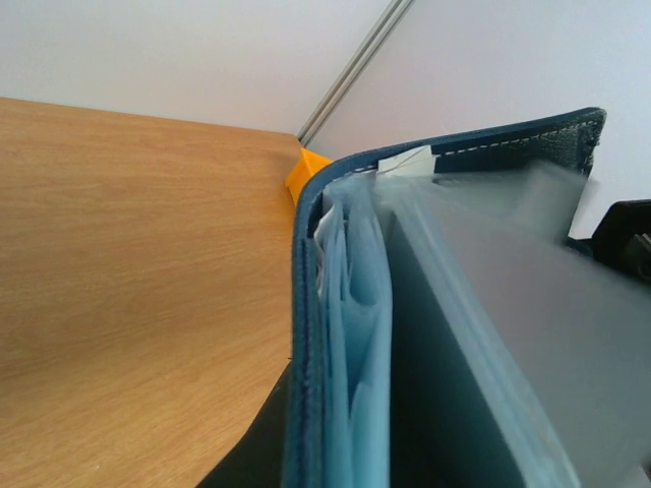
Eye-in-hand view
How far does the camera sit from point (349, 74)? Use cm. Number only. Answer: 91.1
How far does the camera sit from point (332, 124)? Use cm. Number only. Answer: 98.0
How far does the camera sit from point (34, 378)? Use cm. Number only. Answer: 35.4
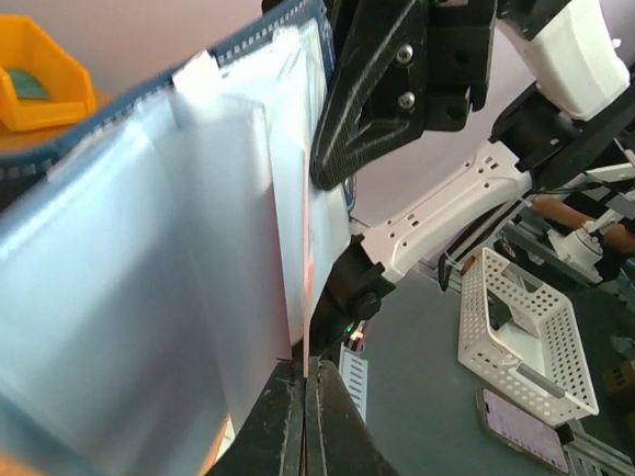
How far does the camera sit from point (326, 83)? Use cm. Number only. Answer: 15.2
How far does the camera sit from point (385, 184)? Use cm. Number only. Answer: 81.8
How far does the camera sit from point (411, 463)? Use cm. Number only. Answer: 53.2
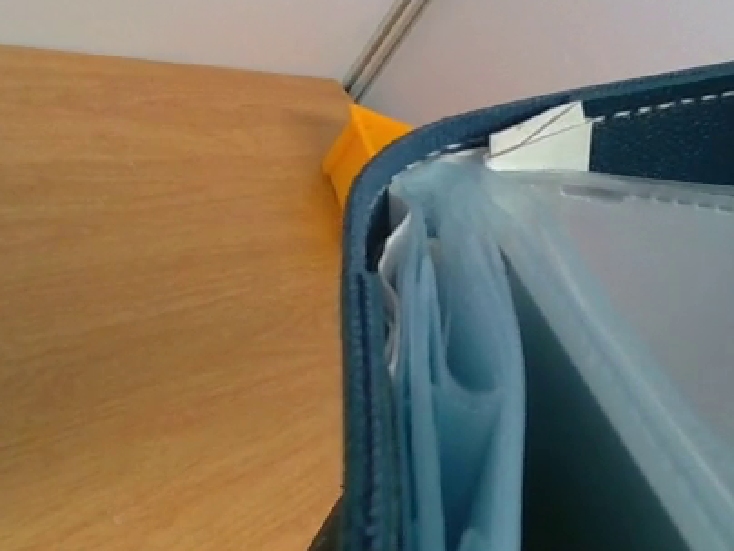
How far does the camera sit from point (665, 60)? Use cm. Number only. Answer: 75.8
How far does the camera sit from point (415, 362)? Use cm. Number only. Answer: 7.6
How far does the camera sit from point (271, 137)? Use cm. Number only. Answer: 80.5
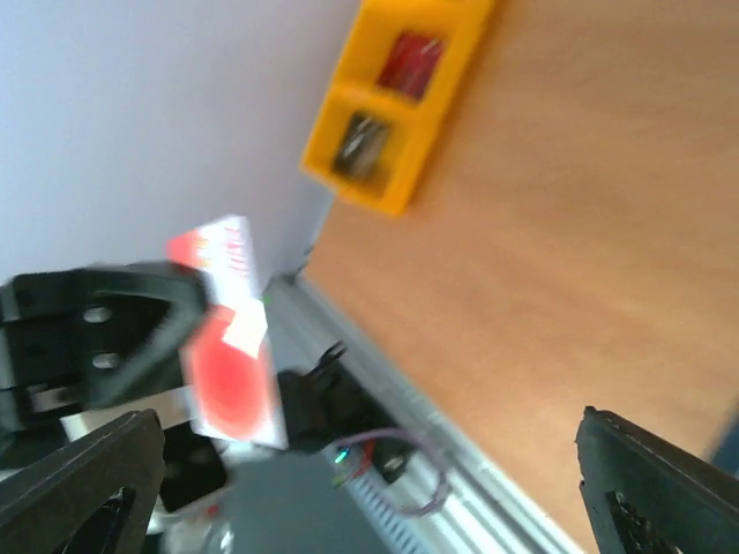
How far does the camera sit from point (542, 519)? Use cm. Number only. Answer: 41.2
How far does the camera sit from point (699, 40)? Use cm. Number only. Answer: 37.1
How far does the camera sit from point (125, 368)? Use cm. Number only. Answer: 19.7
